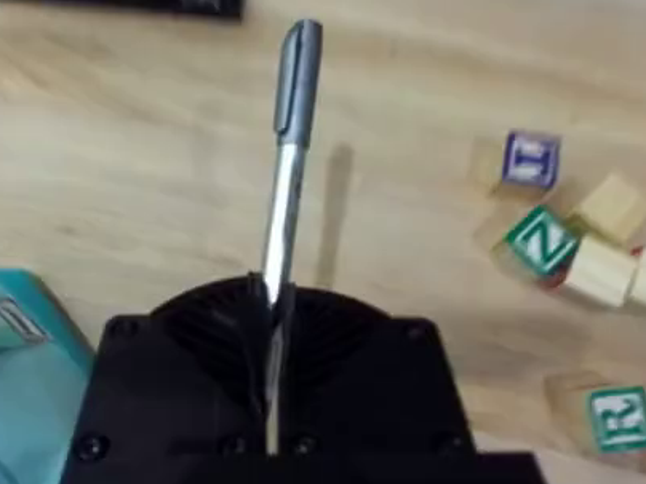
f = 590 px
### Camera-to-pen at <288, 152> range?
18.6 centimetres

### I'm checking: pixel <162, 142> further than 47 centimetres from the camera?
nope

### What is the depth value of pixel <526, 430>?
33.4 centimetres

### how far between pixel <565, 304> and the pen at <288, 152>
22.9 centimetres

